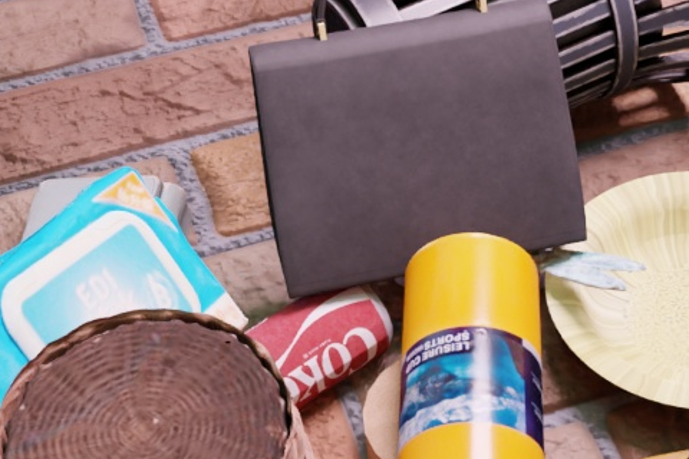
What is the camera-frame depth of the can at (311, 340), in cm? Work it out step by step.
Edge pixels: (276, 366), (380, 299)
Real size parallel to the image plane ≈ 7.2 cm
Size in pixels = √((380 - 276)² + (366 - 299)²) = 124 px
Focal length ≈ 1320 px
Distance from the camera = focal length × real size / size in pixels = 1320 × 7.2 / 124 = 76.6 cm
